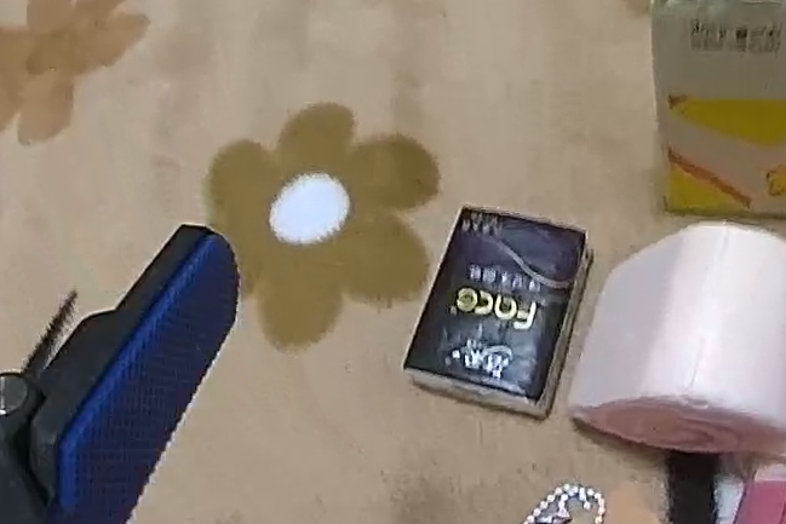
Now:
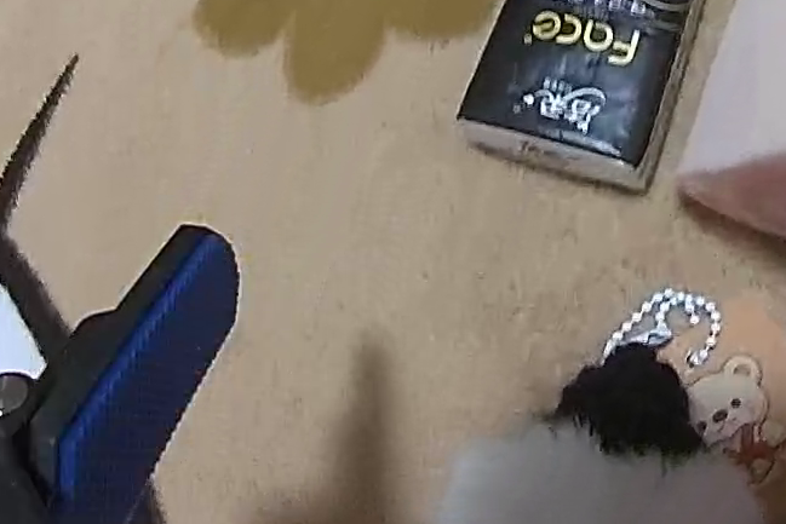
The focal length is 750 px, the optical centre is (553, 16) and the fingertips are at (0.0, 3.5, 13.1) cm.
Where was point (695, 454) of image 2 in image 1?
out of view
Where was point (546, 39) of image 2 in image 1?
[467, 310]
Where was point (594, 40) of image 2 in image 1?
[502, 310]
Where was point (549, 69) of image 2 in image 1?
[469, 333]
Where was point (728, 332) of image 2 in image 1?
[611, 513]
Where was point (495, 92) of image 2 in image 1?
[431, 348]
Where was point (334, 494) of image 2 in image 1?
out of view
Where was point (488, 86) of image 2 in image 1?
[425, 344]
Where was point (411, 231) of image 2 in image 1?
[371, 446]
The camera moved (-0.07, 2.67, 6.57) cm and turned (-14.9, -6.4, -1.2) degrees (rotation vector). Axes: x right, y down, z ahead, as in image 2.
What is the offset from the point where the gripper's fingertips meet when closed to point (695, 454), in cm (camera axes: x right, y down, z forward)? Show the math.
Same point in image 1: out of view, so can't triangulate
Depth by eye ≈ 11.5 cm
Right of the camera ≈ 2.5 cm
Down from the camera ≈ 7.8 cm
From the fingertips = (right, down, depth) - fingertips = (2.5, 7.8, 11.5) - (0.0, 3.5, 13.1) = (2.5, 4.3, -1.6) cm
Between the fingers? no
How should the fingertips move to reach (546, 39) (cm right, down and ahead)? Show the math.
Same point in image 1: (467, 310)
Lens distortion: too large to triangulate
Depth by eye ≈ 17.9 cm
Right of the camera = (x - centre x) × depth / focal length = (546 - 553) × 17.9 / 750 = -0.2 cm
Down from the camera = (y - centre y) × depth / focal length = (39 - 16) × 17.9 / 750 = 0.5 cm
From the fingertips = (right, down, depth) - fingertips = (-0.2, 0.5, 17.9) - (0.0, 3.5, 13.1) = (-0.2, -3.0, 4.8) cm
Between the fingers? no
